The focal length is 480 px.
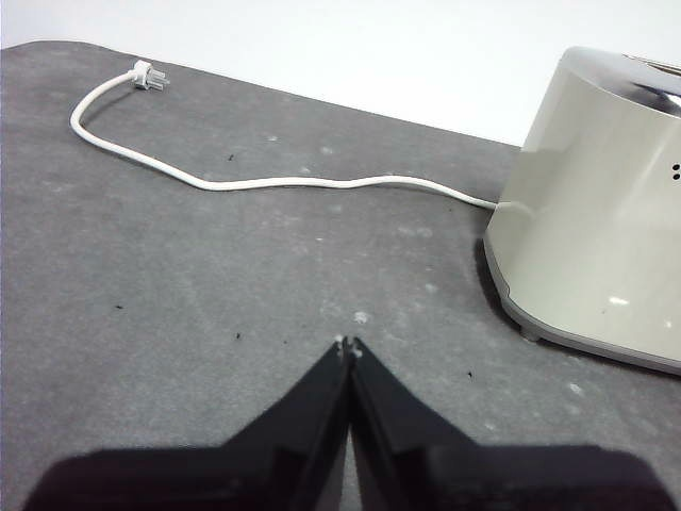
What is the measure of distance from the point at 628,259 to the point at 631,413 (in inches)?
4.08

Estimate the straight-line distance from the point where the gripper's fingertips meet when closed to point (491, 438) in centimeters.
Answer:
18.2

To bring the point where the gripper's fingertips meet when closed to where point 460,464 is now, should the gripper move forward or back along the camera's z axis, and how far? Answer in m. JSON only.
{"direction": "back", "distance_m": 0.078}

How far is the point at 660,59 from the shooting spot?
0.682 meters

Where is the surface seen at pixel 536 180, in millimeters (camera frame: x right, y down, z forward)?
(131, -53, 339)

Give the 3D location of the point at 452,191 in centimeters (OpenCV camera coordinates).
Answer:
(11.6, -7.3, 54.1)

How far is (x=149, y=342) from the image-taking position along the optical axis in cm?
28.5

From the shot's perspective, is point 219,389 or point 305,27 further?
point 305,27

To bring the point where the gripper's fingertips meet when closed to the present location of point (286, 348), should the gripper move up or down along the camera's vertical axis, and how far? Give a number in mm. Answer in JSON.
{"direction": "down", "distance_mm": 31}

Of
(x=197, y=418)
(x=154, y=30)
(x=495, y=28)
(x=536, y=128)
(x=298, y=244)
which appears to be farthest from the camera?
(x=154, y=30)

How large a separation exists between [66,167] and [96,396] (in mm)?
264

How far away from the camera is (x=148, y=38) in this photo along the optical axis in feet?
2.424

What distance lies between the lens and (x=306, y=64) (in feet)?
2.400

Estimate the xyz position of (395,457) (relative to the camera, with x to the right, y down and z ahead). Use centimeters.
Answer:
(0.7, 3.0, 7.2)

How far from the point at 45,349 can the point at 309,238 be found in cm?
20.7

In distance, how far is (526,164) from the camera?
1.206 ft

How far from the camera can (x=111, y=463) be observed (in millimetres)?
55

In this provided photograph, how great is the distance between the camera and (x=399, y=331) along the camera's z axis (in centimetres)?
33.6

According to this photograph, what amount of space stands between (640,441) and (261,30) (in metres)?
0.682

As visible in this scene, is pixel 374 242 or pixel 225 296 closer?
pixel 225 296

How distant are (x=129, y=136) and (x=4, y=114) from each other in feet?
0.411

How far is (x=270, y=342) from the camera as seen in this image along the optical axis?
0.304 metres

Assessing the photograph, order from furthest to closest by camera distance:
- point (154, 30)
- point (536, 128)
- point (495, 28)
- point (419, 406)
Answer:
1. point (154, 30)
2. point (495, 28)
3. point (536, 128)
4. point (419, 406)

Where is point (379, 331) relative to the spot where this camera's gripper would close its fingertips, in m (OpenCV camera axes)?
(0.021, 0.025, 0.199)

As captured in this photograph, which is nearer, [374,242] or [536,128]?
[536,128]

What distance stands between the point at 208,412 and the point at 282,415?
18.5cm

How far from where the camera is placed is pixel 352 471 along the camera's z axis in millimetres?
242
